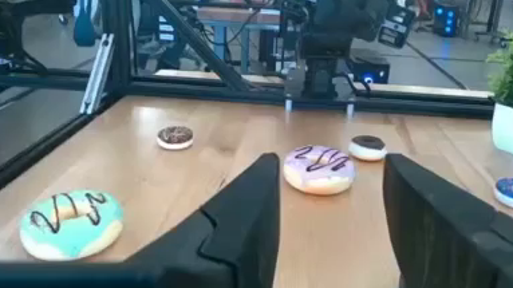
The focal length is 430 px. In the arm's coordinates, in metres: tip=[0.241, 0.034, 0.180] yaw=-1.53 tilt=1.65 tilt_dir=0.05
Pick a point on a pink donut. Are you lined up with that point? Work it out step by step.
Pink donut: pixel (319, 168)
Going straight down, the gripper lands: below the image
Error right in the image ≈ 0.040 m
Error up in the image ≈ 0.356 m
Image right, in the arm's axes = (cos(yaw), sin(yaw)) = (cos(-1.53), sin(-1.53)) = (0.041, -0.999)
Image up, in the arm's axes = (-sin(yaw), cos(yaw)) = (0.999, 0.041)
Move = error right × image right + error up × image up = 0.040 × (0.041, -0.999) + 0.356 × (0.999, 0.041) = (0.357, -0.025) m
Goal = tip + move = (0.241, 0.034) + (0.357, -0.025) = (0.598, 0.009) m
Distance to move = √(0.357² + (-0.025)²) = 0.358 m
Lined up (within 0.02 m)? 0.358 ≥ 0.02, so no
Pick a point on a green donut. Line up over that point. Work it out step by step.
Green donut: pixel (70, 224)
Going straight down, the gripper lands: below the image
Error right in the image ≈ -0.179 m
Error up in the image ≈ 0.218 m
Image right, in the arm's axes = (cos(yaw), sin(yaw)) = (cos(-1.53), sin(-1.53)) = (0.041, -0.999)
Image up, in the arm's axes = (-sin(yaw), cos(yaw)) = (0.999, 0.041)
Move = error right × image right + error up × image up = -0.179 × (0.041, -0.999) + 0.218 × (0.999, 0.041) = (0.210, 0.188) m
Goal = tip + move = (0.241, 0.034) + (0.210, 0.188) = (0.451, 0.222) m
Distance to move = √(0.210² + 0.188²) = 0.282 m
Lined up before the move (within 0.02 m)? 0.282 ≥ 0.02, so no
